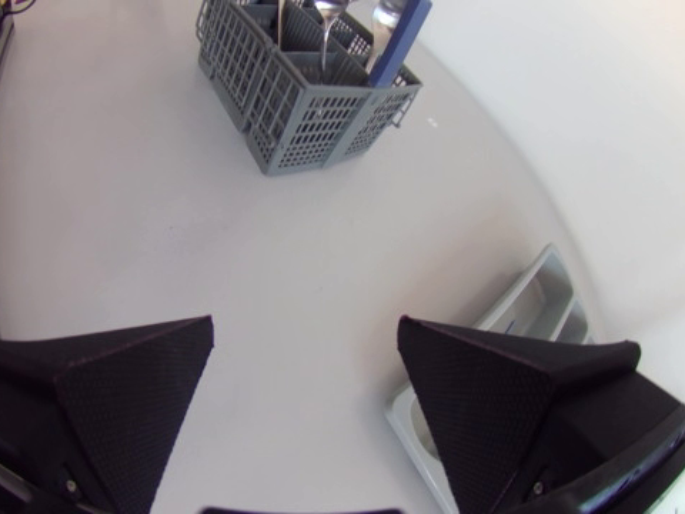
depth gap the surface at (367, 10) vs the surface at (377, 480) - 16.8 inches
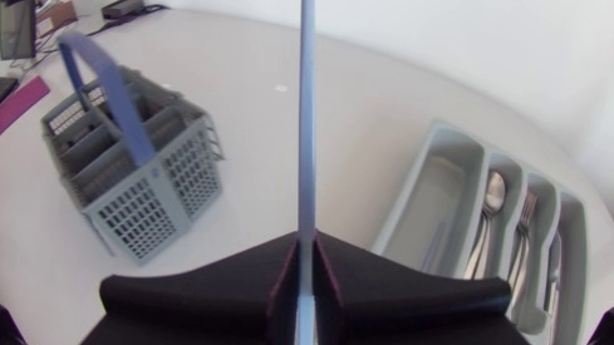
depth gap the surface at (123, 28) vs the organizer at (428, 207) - 17.6 inches
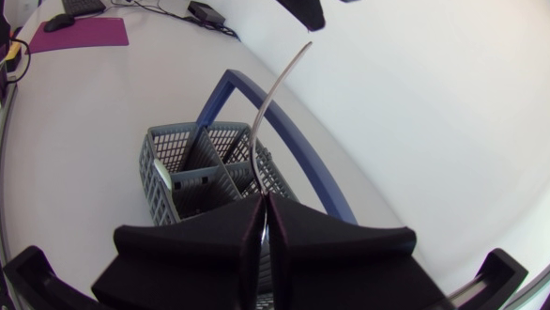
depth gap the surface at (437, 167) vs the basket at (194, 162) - 10.3 inches
